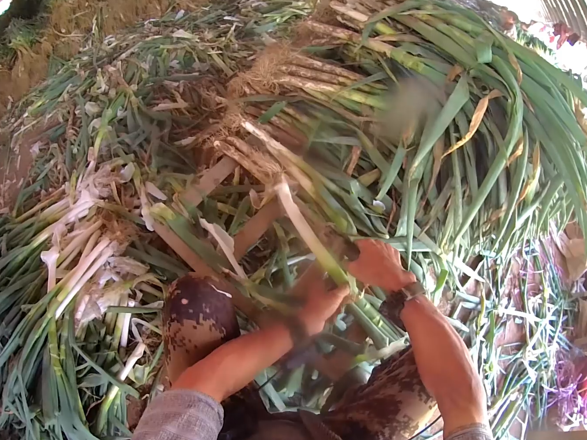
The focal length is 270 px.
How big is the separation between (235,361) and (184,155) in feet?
2.830

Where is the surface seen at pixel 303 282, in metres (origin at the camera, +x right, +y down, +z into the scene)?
(0.022, 0.134, 0.574)

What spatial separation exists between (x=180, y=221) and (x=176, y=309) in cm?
27.2

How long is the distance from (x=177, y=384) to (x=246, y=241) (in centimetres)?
35.5

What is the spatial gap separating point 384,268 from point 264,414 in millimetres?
364

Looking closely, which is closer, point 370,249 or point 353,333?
point 370,249

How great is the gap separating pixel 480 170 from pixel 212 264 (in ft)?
2.058

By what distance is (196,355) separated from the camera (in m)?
0.360

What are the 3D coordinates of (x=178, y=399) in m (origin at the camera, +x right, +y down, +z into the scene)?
(-0.140, 0.210, 0.249)

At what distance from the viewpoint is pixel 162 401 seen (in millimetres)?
243

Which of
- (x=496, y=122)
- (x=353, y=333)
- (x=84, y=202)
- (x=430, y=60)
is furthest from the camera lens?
(x=84, y=202)

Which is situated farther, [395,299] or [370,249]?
[370,249]

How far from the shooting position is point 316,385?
748 mm

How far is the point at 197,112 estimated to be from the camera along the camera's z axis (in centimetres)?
111.1

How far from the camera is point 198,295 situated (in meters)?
0.371

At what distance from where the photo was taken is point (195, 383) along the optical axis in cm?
28.9

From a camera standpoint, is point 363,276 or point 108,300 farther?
point 108,300

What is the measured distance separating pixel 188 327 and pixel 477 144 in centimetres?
65.1

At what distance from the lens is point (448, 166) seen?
0.518 metres

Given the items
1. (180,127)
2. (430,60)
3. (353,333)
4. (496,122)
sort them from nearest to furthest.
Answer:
1. (496,122)
2. (430,60)
3. (353,333)
4. (180,127)

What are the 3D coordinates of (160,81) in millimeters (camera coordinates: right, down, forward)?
(-687, -717, 1135)

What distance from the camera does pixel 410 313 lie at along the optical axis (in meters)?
0.367

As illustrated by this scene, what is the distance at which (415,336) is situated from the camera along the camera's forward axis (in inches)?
13.63
